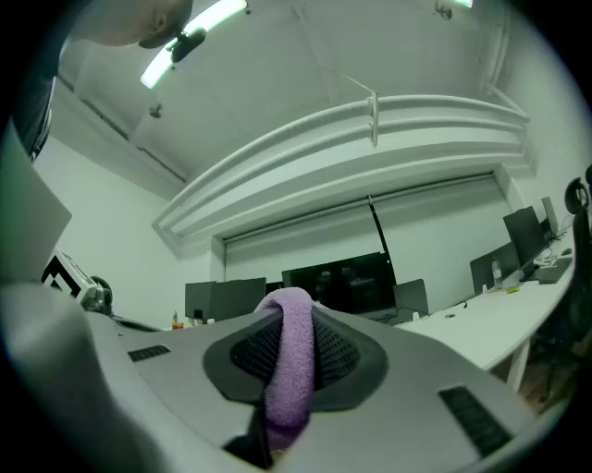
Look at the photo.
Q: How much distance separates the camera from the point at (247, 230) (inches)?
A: About 63.7 in.
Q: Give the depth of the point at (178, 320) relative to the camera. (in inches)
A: About 58.5 in.
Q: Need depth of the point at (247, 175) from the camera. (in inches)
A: About 44.5 in.
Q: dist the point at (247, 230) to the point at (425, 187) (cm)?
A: About 198.2 cm.
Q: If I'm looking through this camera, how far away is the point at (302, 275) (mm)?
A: About 854 mm.
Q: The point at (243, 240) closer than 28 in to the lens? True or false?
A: False.
